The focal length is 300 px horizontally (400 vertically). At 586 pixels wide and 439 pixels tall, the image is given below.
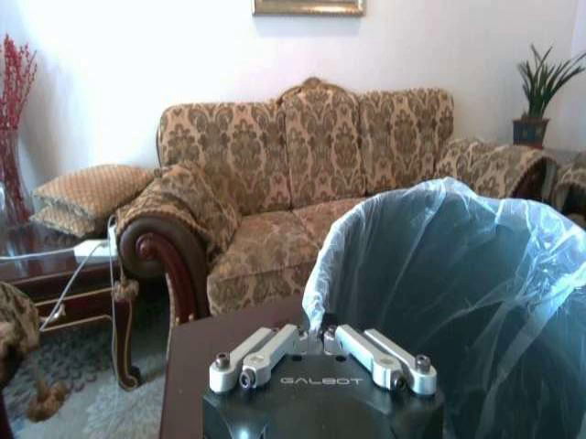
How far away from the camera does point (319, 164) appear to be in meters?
1.973

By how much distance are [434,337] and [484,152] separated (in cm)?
196.2

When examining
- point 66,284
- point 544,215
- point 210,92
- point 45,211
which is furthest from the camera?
point 210,92

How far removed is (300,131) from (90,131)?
133.0 cm

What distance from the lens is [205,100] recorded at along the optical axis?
79.58 inches

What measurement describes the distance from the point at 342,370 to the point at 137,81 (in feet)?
7.055

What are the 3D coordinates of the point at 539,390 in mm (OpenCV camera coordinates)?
(193, 102, 232)

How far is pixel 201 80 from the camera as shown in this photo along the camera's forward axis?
199.4 cm

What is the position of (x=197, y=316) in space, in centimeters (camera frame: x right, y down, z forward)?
(-43.3, 32.1, 130.7)

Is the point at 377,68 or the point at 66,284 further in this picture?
the point at 377,68

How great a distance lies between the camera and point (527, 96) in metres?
2.541

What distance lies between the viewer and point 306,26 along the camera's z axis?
6.949 feet

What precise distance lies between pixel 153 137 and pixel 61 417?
1.262 m

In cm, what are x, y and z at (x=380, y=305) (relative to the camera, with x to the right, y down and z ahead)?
(7.8, 6.0, 27.3)

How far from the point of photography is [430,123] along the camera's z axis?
2148mm

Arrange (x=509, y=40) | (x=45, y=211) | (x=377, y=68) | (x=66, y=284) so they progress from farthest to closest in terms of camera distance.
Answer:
(x=509, y=40) → (x=377, y=68) → (x=45, y=211) → (x=66, y=284)

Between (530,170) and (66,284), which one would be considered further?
(530,170)

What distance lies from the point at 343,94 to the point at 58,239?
69.37 inches

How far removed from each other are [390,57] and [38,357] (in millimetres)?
2706

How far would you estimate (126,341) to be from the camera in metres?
1.333

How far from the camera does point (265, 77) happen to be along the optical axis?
210.3cm

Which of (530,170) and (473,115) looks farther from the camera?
(473,115)

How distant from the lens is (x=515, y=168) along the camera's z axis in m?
1.672
